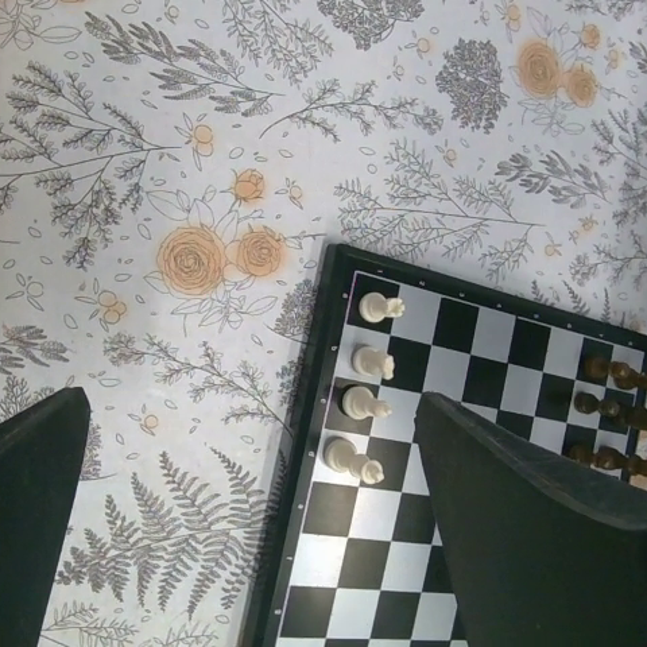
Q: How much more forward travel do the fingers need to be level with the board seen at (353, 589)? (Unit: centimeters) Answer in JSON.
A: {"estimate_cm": 2.5}
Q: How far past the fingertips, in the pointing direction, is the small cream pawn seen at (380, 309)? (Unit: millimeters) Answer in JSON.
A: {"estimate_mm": 149}
